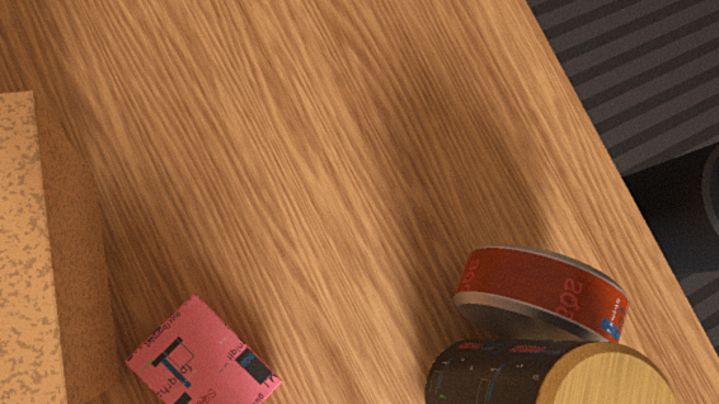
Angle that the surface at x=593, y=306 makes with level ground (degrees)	6
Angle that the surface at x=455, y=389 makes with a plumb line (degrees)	0
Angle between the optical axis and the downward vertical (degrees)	20
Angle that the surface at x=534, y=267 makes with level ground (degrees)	38
